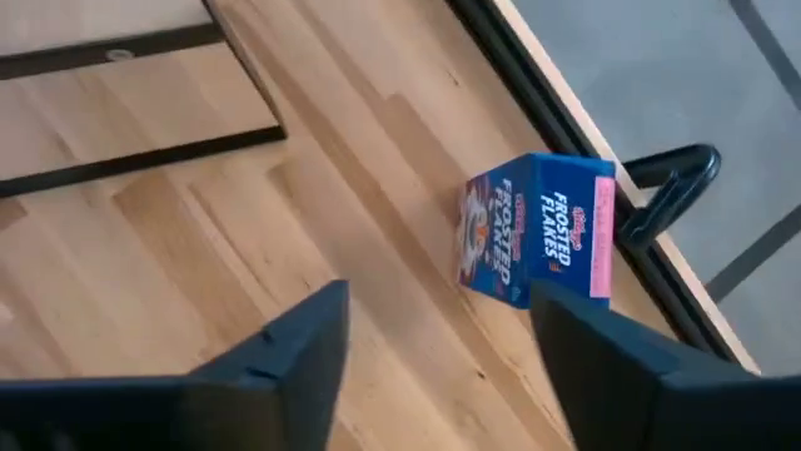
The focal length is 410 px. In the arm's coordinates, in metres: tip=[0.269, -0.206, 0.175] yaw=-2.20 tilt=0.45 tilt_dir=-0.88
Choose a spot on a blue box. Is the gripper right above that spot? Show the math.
Blue box: at (538, 232)
Going straight down, the gripper lands at: (392, 271)
Offset right in the image ~ 0.055 m
Offset up in the image ~ 0.021 m
Image right, in the arm's axes = (cos(yaw), sin(yaw)) = (cos(-2.20), sin(-2.20)) = (-0.589, -0.808)
Image up, in the arm's axes = (-sin(yaw), cos(yaw)) = (0.808, -0.589)
Move = offset right * image right + offset up * image up = 0.055 * (-0.589, -0.808) + 0.021 * (0.808, -0.589) = (-0.015, -0.057) m
Goal = tip + move = (0.269, -0.206) + (-0.015, -0.057) = (0.254, -0.263) m
Distance to move = sqrt((-0.015)**2 + (-0.057)**2) = 0.059 m
Lined up (within 0.02 m)? 0.059 >= 0.02, so no
